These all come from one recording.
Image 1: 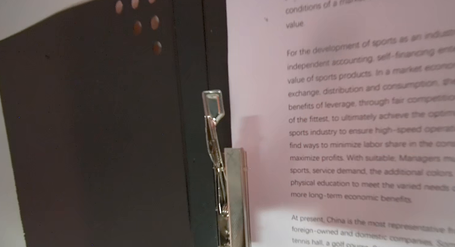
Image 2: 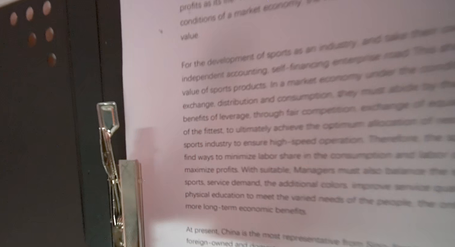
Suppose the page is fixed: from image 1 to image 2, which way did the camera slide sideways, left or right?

Right

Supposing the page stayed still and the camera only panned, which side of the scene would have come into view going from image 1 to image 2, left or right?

Right

